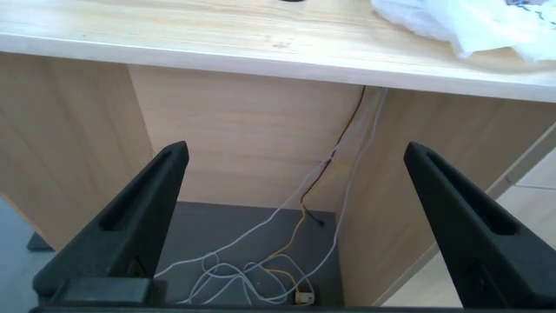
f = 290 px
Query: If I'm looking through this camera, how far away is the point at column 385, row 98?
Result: In this image, the depth of the point at column 385, row 98 is roughly 793 millimeters.
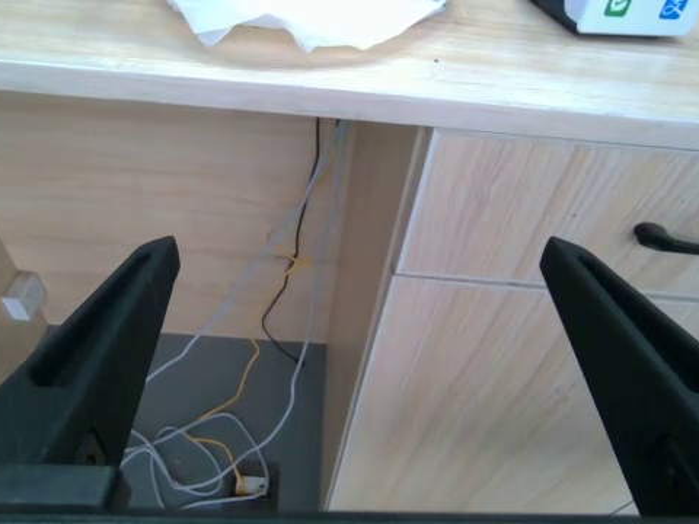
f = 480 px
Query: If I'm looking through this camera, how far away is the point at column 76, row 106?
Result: In this image, the depth of the point at column 76, row 106 is roughly 777 millimeters.
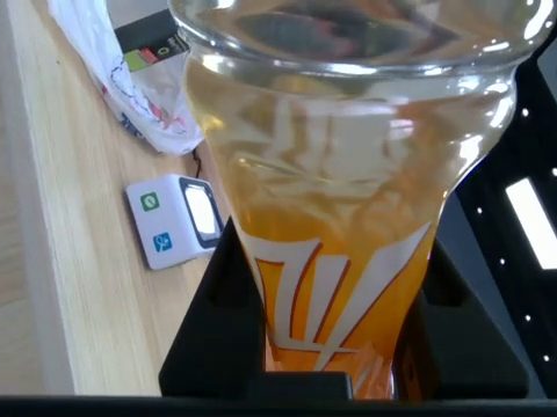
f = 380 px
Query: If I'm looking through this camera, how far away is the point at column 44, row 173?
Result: In this image, the depth of the point at column 44, row 173 is roughly 301 millimeters.
